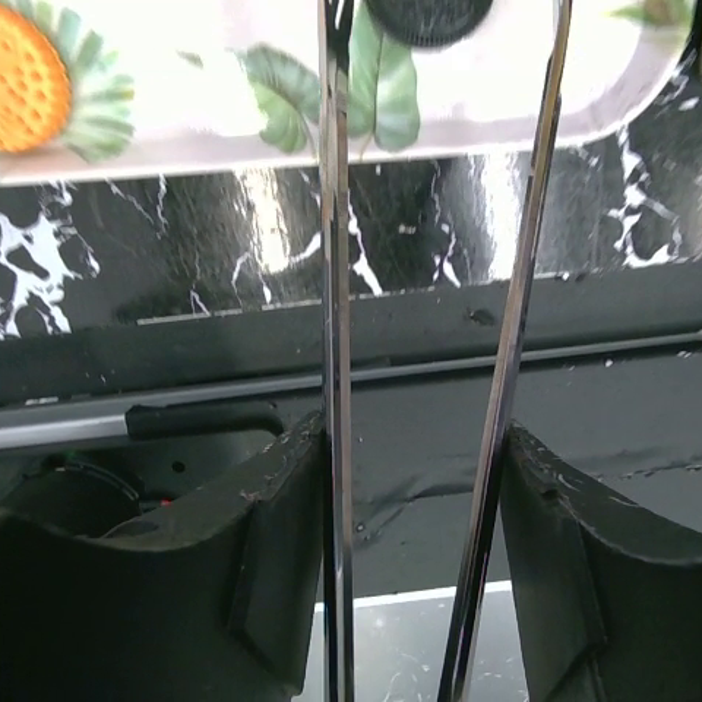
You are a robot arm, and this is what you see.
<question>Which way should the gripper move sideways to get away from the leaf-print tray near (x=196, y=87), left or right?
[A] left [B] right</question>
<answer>[B] right</answer>
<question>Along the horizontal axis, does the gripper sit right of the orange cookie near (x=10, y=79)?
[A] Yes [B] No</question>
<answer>[A] Yes</answer>
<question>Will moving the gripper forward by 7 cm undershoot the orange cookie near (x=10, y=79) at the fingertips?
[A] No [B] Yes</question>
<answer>[B] Yes</answer>
